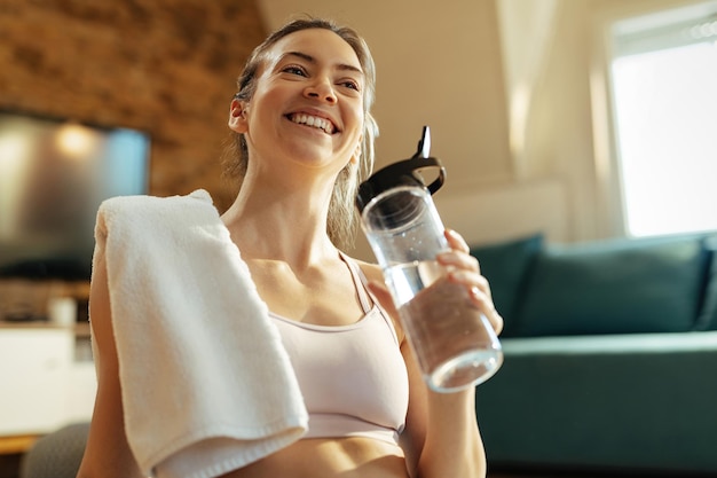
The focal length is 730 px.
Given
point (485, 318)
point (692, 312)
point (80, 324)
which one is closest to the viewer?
point (485, 318)

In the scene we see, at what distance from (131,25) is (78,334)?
5.57 ft

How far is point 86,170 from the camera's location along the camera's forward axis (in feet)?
12.2

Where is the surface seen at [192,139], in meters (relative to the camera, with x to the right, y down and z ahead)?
(-0.95, -0.57, 4.16)

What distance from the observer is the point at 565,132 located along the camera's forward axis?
12.4ft

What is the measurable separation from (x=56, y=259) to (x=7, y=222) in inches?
11.2

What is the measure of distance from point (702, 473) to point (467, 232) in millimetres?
2021

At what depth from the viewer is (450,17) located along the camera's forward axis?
11.8 feet

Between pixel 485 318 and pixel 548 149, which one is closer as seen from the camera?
pixel 485 318

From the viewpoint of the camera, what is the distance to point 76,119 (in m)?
3.68

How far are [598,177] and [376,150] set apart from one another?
1202mm

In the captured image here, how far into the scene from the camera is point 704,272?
270cm

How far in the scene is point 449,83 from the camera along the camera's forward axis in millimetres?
3783

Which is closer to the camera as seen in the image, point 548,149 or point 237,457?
point 237,457

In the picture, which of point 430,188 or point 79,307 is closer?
point 430,188

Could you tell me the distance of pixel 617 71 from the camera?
3.77 metres

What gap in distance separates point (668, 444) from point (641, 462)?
0.32 ft

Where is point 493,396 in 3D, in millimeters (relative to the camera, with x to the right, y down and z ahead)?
(451, 526, 2436)

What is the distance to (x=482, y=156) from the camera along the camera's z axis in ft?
12.7

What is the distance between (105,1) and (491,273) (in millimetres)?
2502

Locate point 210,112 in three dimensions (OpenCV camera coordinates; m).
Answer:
(-0.87, -0.74, 4.24)

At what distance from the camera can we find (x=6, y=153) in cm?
343

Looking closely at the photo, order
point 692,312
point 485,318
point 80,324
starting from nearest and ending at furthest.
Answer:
1. point 485,318
2. point 692,312
3. point 80,324
